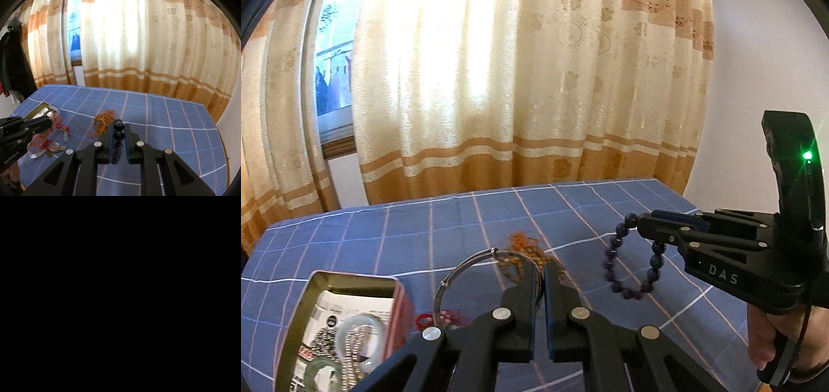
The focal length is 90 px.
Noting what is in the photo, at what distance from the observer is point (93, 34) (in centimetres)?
60.0

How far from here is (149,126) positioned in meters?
0.282

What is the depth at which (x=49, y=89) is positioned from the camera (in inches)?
19.98

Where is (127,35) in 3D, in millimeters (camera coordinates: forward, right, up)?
(568, 75, 518)

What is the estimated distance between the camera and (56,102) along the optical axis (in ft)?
1.294

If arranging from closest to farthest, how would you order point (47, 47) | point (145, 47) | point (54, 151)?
point (54, 151) < point (145, 47) < point (47, 47)

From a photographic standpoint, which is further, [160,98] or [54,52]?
[54,52]

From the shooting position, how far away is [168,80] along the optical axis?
25.90 inches

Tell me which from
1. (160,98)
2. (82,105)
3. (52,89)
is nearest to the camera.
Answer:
(82,105)

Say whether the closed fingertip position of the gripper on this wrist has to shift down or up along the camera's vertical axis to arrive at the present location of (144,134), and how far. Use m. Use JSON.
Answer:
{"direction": "down", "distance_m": 0.058}

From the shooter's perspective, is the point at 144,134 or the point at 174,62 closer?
the point at 144,134

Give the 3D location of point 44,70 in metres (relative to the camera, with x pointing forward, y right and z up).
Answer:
(0.812, -0.904, 0.398)

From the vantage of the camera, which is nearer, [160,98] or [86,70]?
[160,98]

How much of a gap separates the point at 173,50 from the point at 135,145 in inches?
29.08

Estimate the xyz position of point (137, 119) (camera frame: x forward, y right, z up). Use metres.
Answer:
(0.309, 0.069, -0.057)

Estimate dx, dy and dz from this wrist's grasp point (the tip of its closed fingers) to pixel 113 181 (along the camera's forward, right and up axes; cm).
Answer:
(2.4, -0.9, -13.9)

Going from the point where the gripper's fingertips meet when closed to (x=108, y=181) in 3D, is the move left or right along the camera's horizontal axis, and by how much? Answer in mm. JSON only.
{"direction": "left", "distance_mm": 21}

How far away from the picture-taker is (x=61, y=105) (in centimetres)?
37.4

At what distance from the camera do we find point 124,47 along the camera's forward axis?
62.5cm

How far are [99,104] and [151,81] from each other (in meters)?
0.528

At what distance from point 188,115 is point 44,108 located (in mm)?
654

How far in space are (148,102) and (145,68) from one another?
0.416 m

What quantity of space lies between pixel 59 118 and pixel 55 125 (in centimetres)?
3.0

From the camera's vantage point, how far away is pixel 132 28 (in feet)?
1.717

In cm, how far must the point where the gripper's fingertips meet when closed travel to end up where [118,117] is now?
19.0

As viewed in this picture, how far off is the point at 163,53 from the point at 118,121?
69.0 centimetres

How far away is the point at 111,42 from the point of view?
1.943 ft
